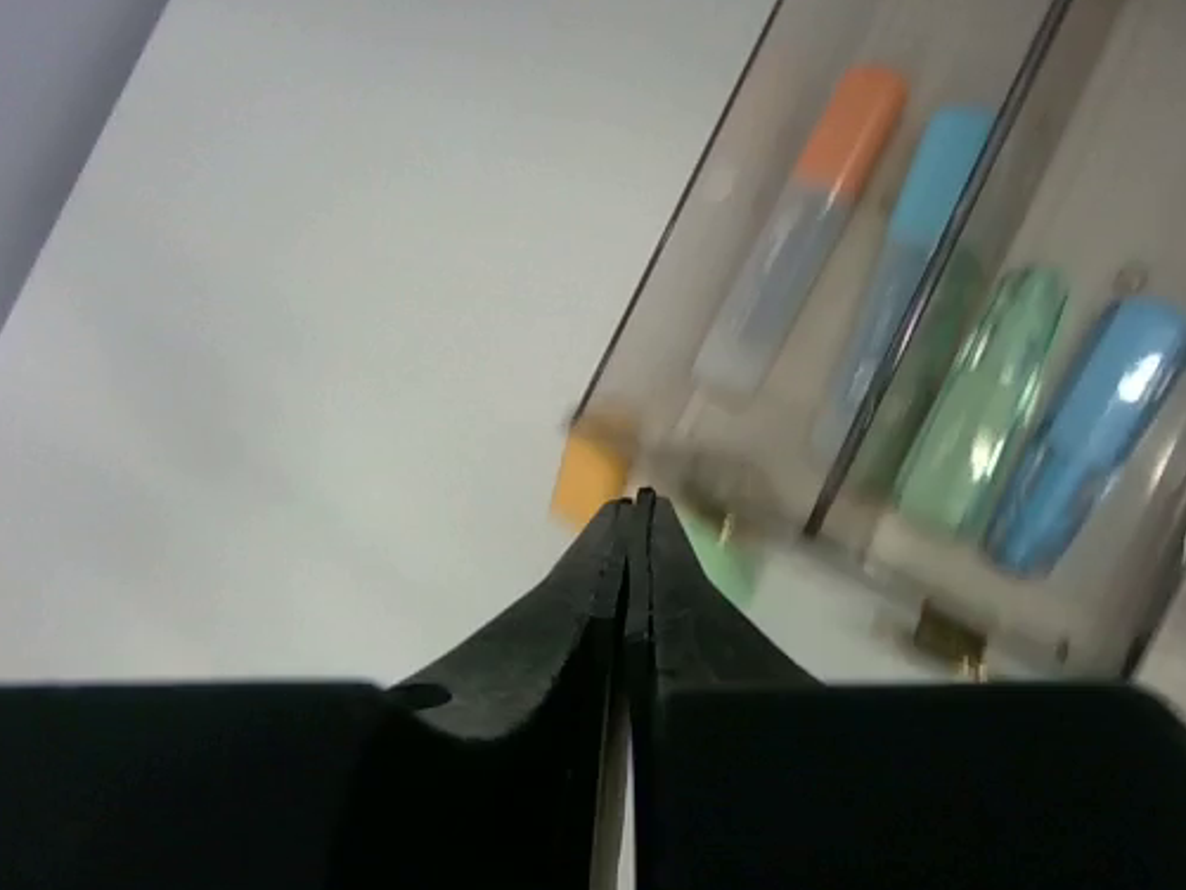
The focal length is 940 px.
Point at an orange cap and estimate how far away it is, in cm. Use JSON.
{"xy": [862, 112], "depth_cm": 29.8}
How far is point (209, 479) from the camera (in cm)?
41.0
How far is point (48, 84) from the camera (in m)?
0.492
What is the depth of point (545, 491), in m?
0.340
